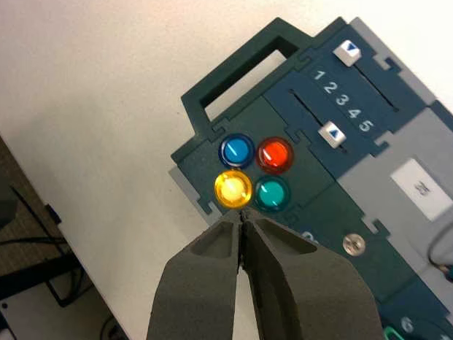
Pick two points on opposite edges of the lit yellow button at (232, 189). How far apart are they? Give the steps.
Physical span ≈ 3.4 cm
Opposite edges: (214, 189), (252, 189)
Span in pixels = 252 - 214 = 38 px
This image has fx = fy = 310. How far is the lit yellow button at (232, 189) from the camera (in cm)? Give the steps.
Distance = focal length * physical span / span in pixels = 310 * 3.4 / 38 = 27.7 cm
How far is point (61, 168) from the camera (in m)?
0.393
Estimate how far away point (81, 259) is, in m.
0.380
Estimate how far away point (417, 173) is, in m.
0.260
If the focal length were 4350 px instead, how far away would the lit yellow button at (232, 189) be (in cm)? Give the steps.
Distance = focal length * physical span / span in pixels = 4350 * 3.4 / 38 = 389.2 cm
